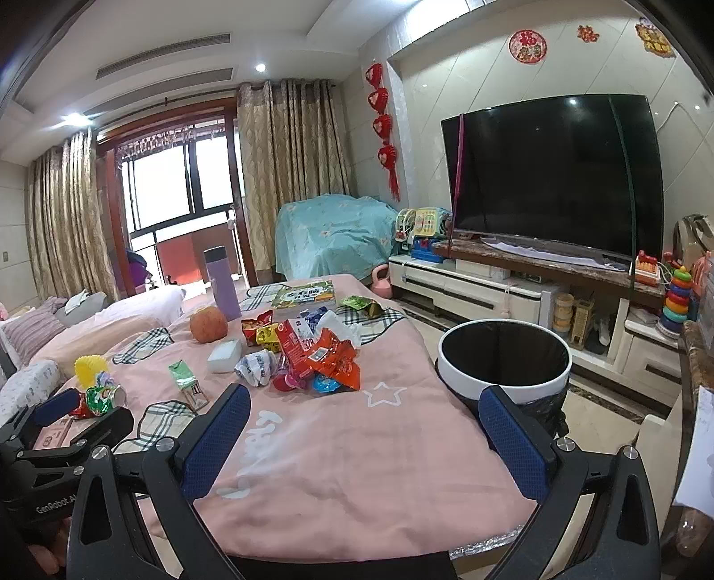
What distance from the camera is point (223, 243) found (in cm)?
355.0

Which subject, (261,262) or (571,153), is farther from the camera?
(261,262)

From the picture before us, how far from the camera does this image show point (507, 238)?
128.6 centimetres

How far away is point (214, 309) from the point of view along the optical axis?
1.880ft

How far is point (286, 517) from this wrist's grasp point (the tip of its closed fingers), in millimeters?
176

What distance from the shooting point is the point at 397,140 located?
1830mm

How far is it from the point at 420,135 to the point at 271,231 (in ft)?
5.261

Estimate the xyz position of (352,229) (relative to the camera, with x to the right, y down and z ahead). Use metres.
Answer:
(-0.078, -0.566, 1.957)

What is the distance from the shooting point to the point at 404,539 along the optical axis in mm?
161

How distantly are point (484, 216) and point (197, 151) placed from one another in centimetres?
392.0

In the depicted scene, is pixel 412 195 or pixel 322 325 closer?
pixel 322 325

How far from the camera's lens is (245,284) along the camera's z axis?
3.591 metres

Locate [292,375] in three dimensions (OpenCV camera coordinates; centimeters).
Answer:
(-9.9, 9.6, 37.1)

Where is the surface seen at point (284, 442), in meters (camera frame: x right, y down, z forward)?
(-0.090, 0.155, 0.279)

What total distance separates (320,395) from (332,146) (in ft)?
9.234

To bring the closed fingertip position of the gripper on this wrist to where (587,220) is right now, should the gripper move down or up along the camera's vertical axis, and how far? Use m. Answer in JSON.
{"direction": "up", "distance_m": 0.409}

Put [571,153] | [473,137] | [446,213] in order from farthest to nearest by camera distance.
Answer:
1. [446,213]
2. [473,137]
3. [571,153]

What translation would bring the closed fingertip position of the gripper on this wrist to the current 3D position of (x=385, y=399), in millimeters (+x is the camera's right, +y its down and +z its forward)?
(27, 81, 206)

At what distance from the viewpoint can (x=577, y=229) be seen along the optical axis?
906mm

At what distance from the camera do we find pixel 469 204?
1.418 metres

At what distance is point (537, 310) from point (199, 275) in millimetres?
4010

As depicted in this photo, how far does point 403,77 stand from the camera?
1.623 m

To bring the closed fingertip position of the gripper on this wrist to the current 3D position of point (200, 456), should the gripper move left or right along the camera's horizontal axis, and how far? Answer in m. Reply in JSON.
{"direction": "left", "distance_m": 0.051}

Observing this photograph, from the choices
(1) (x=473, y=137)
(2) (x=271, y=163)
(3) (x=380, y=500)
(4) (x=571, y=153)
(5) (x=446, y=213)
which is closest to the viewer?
(3) (x=380, y=500)

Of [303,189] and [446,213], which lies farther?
[303,189]

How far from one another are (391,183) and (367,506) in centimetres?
219.0

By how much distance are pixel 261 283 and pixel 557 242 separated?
2.463 metres
